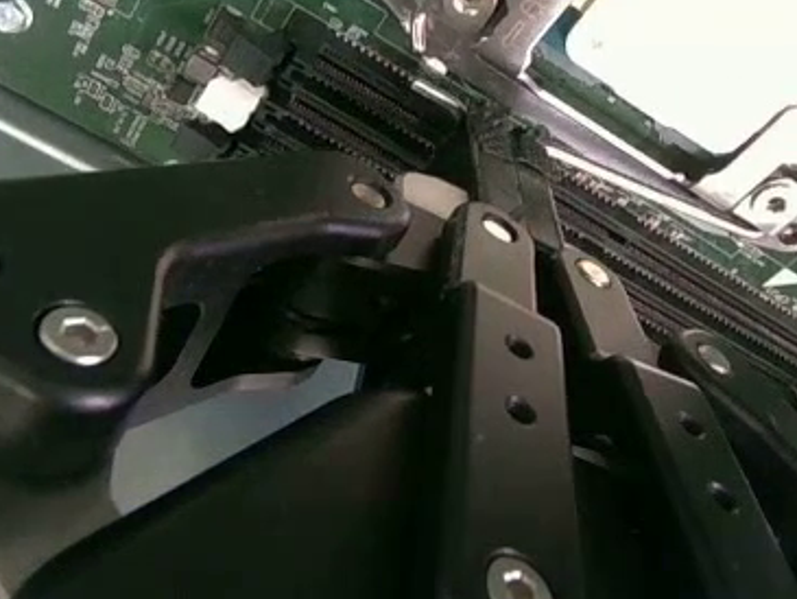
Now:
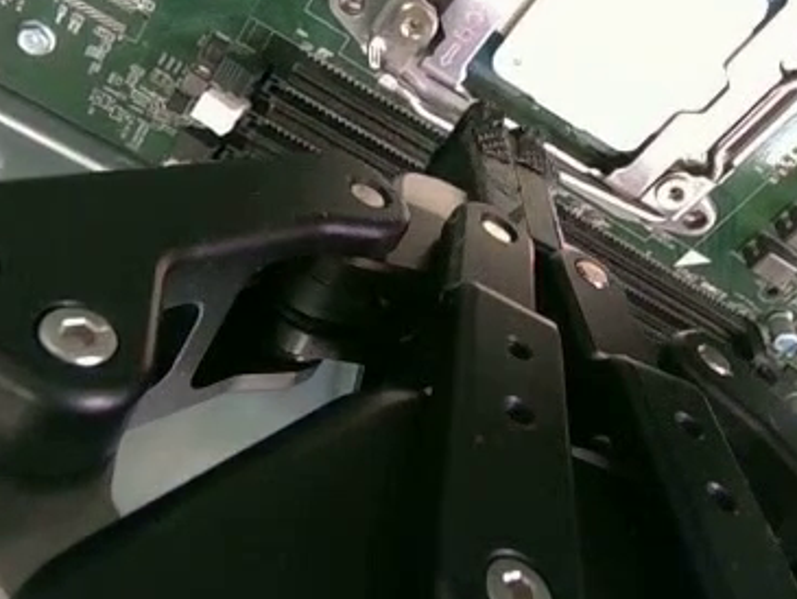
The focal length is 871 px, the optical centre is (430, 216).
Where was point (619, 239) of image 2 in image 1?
[700, 254]
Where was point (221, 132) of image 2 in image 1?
[232, 127]
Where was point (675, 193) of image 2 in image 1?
[775, 204]
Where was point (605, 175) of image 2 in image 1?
[693, 182]
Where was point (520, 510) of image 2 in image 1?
on the gripper
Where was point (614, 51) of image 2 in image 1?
[717, 31]
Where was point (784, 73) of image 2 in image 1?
out of view
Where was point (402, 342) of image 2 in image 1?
on the gripper
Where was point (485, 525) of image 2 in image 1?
on the gripper
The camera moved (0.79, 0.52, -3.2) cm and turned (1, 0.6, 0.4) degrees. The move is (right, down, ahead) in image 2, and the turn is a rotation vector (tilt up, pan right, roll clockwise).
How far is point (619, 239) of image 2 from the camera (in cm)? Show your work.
Same point in image 1: (700, 254)
Lens distortion: small
Without the rotation = (700, 254) rotated by (-1, -0.6, -0.4) degrees = (691, 267)
Disparity in x = 691 - 619 = 72 px
Pixels from centre = 691 - 430 = 261 px
Depth = (focal length · move right - pixels from centre · move ahead) / disparity = (871 · 0.79 - 261 · (-3.2)) / 72 = (688.09 - (-835.2)) / 72 = 1523.29 / 72 = 21.2 cm
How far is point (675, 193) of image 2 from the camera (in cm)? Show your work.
Same point in image 1: (775, 204)
Lens distortion: small
Without the rotation = (775, 204) rotated by (-1, -0.6, -0.4) degrees = (764, 217)
Disparity in x = 764 - 675 = 89 px
Pixels from centre = 764 - 430 = 334 px
Depth = (focal length · move right - pixels from centre · move ahead) / disparity = (871 · 0.79 - 334 · (-3.2)) / 89 = (688.09 - (-1068.8)) / 89 = 1756.89 / 89 = 19.7 cm
